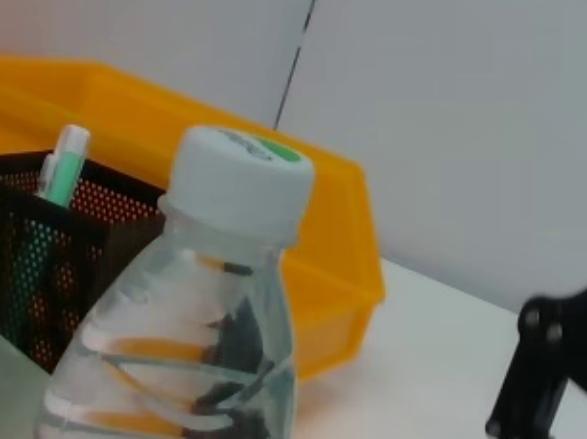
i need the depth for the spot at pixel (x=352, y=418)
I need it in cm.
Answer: Around 60.1 cm.
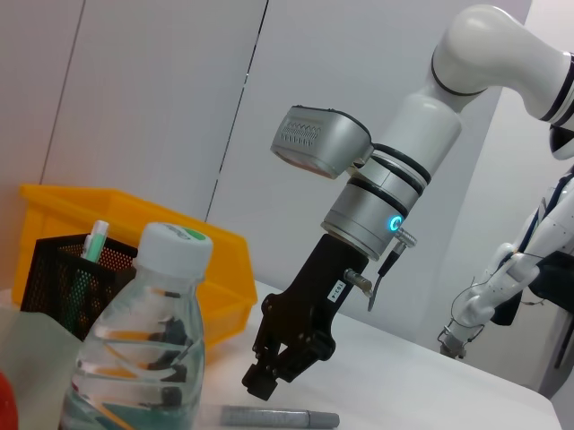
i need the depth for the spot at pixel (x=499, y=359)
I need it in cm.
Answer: Around 226.0 cm.
